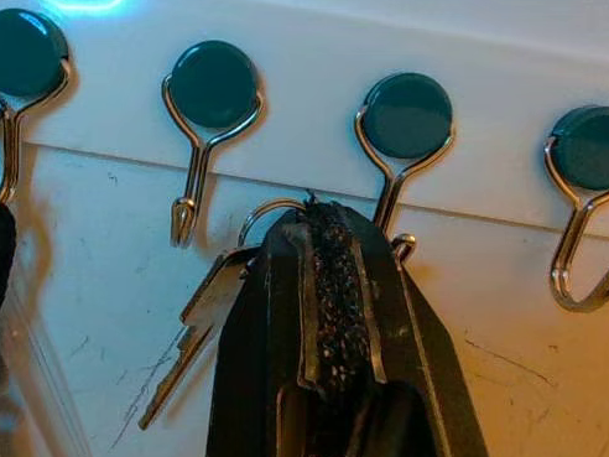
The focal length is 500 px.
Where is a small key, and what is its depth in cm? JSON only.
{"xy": [207, 310], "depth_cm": 11.2}
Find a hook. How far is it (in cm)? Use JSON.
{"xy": [608, 130], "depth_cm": 10.6}
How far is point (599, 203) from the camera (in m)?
0.11
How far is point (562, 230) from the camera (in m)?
0.11
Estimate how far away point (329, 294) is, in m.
0.08
